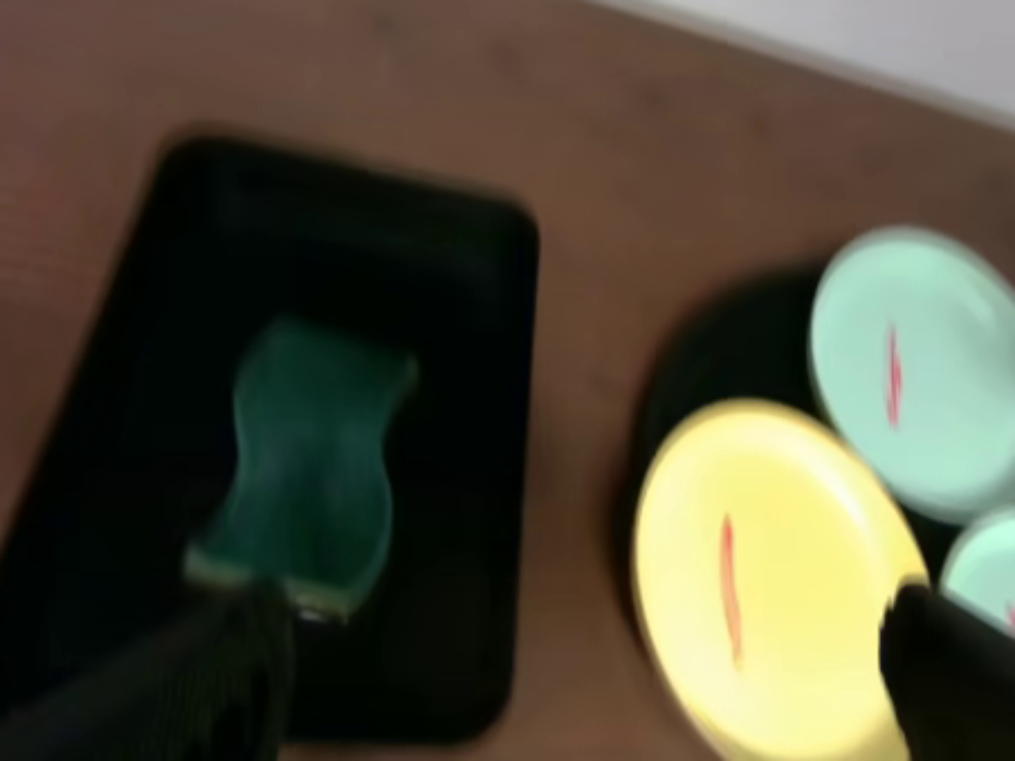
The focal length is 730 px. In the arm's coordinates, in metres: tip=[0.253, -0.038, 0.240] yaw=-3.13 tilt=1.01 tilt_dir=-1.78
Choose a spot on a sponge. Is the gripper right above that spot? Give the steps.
Sponge: at (302, 456)
Where the gripper would land: (385, 718)
Error right in the picture ≈ -0.052 m
Error up in the picture ≈ 0.100 m
Picture right, in the arm's axes = (cos(yaw), sin(yaw)) = (cos(-3.13), sin(-3.13)) = (-1.000, -0.012)
Picture up, in the arm's axes = (-sin(yaw), cos(yaw)) = (0.012, -1.000)
Move = error right × picture right + error up × picture up = -0.052 × (-1.000, -0.012) + 0.100 × (0.012, -1.000) = (0.053, -0.099) m
Goal = tip + move = (0.253, -0.038) + (0.053, -0.099) = (0.306, -0.137) m
Length of the move = √(0.053² + (-0.099)²) = 0.112 m
Lined up (within 0.02 m)? 0.112 ≥ 0.02, so no
